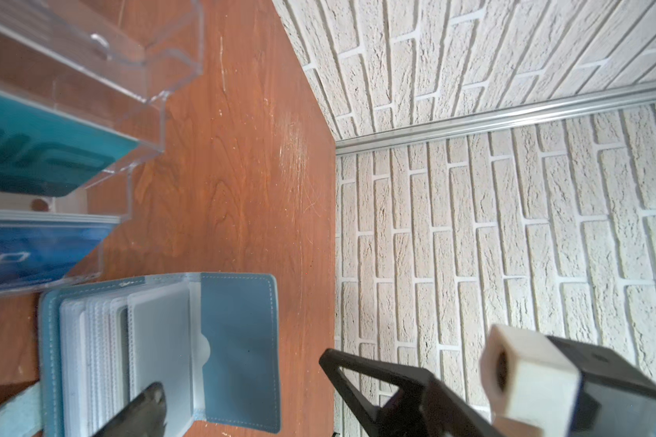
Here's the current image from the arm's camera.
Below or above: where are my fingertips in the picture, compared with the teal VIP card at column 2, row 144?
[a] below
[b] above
a
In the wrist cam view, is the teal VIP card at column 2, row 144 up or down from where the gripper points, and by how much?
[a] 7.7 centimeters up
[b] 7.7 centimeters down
a
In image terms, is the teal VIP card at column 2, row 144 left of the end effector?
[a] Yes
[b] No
a
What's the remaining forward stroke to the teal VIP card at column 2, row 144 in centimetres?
2.2 centimeters
